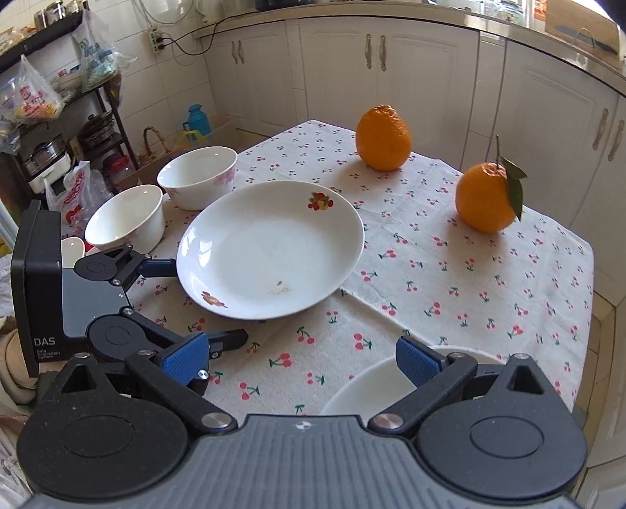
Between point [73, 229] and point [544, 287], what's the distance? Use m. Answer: About 1.457 meters.
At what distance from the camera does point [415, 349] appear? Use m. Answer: About 0.112 meters.
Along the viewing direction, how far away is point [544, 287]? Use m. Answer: About 0.237 meters.
